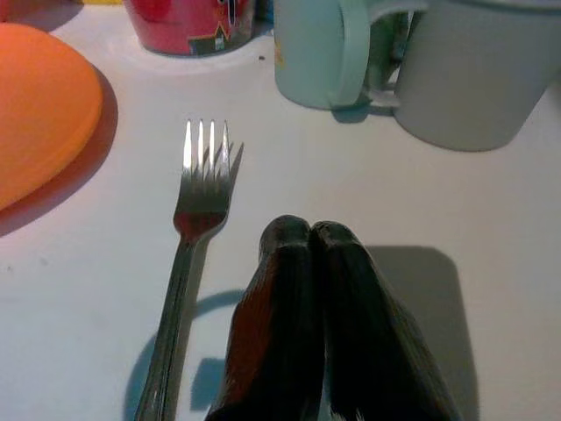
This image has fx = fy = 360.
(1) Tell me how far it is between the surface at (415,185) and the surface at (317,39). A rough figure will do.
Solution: 4 in
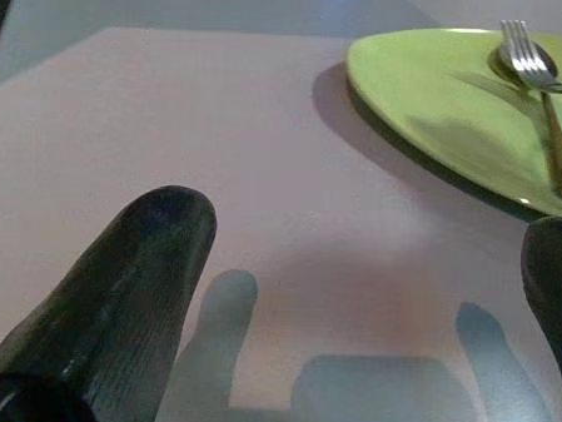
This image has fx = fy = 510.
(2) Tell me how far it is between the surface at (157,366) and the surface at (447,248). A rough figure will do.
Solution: 5 in
